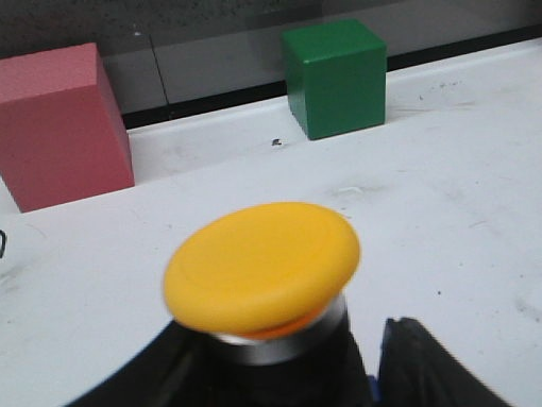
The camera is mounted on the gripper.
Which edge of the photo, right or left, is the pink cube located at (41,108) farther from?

Right.

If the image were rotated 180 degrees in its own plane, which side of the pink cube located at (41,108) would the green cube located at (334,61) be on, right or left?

Left.

